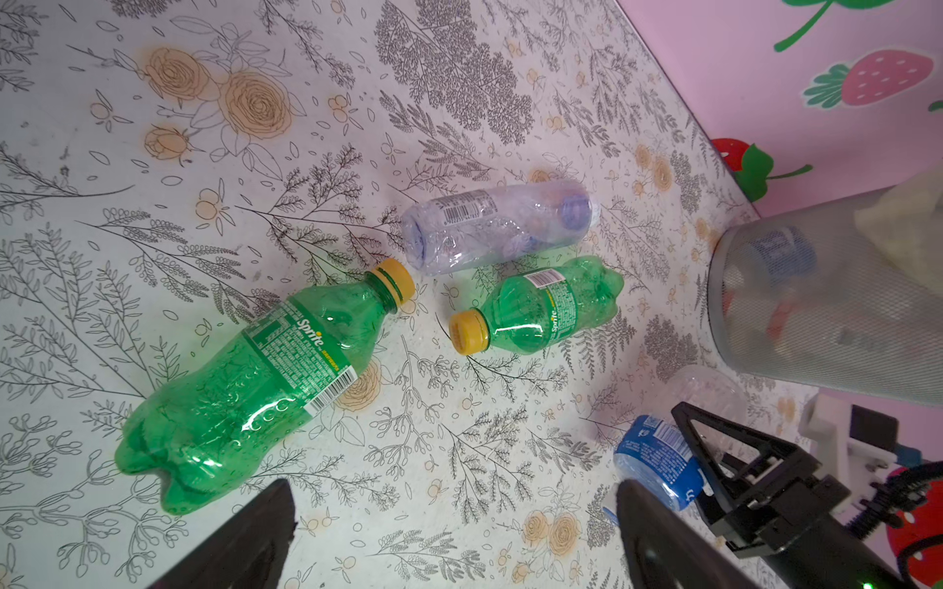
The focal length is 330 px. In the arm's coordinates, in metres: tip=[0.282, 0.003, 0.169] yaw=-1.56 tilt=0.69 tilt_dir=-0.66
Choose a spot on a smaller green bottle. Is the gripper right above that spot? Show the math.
Smaller green bottle: at (545, 303)
Going straight down, the gripper lands at: (349, 398)
Error right in the image ≈ 0.131 m
Error up in the image ≈ 0.064 m
Image right, in the arm's axes = (cos(yaw), sin(yaw)) = (cos(-1.56), sin(-1.56)) = (0.011, -1.000)
Image up, in the arm's axes = (-sin(yaw), cos(yaw)) = (1.000, 0.011)
Move = error right × image right + error up × image up = 0.131 × (0.011, -1.000) + 0.064 × (1.000, 0.011) = (0.065, -0.130) m
Goal = tip + move = (0.282, 0.003) + (0.065, -0.130) = (0.347, -0.127) m
Distance to move = √(0.065² + (-0.130)²) = 0.145 m
Lined up (within 0.02 m)? 0.145 ≥ 0.02, so no
